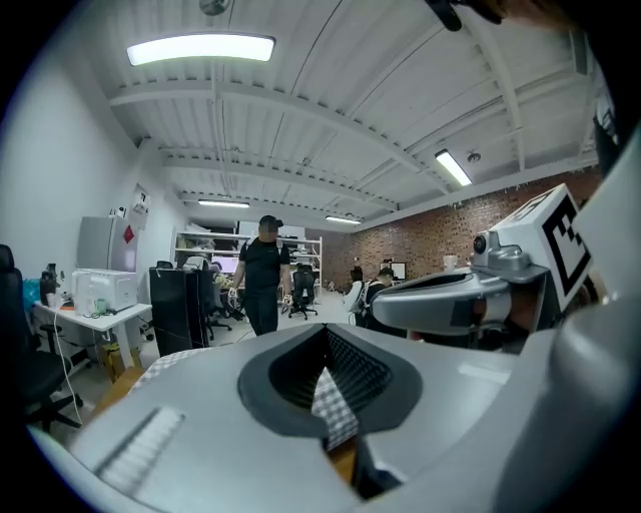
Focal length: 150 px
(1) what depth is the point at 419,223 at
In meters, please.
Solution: 3.7
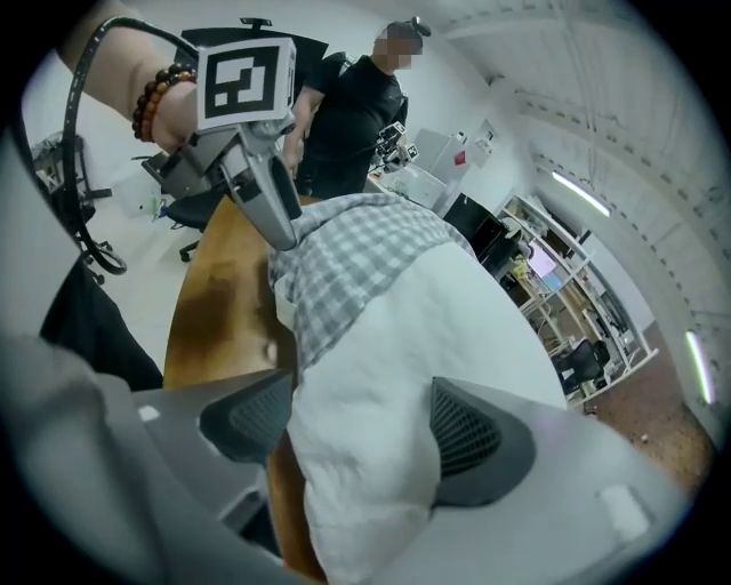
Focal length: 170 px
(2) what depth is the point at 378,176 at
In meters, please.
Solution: 1.4
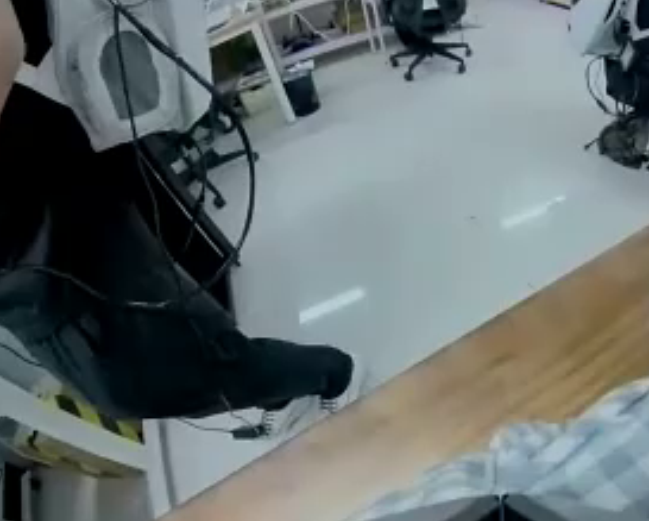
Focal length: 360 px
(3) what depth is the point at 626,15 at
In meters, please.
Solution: 0.9
